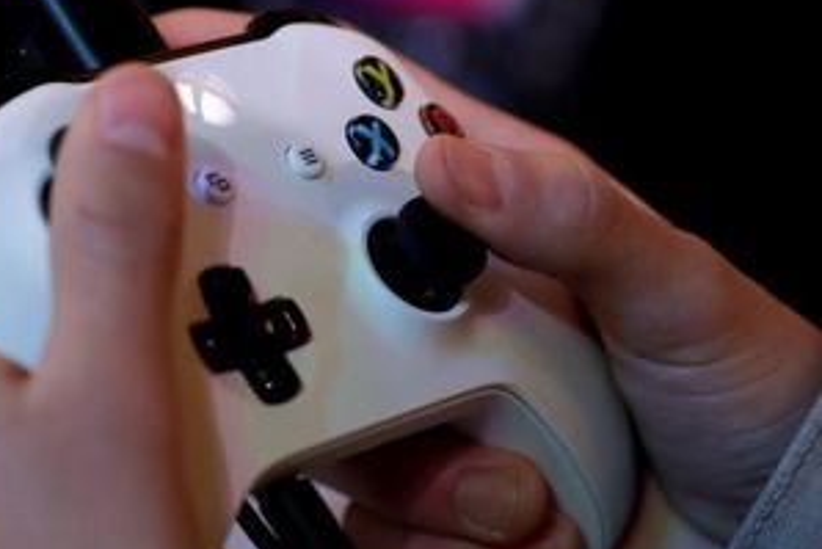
What is the true 3D distance from the game controller located at (282, 257) to the a button located at (249, 335) (meters)? Just the number. 0.021
Tell me how far into the scene the a button located at (249, 335) sits, measured from the camera. [meters] Just the number. 0.581
Tell me how long the a button located at (249, 335) is, end to end. [meters] Just the number. 0.027
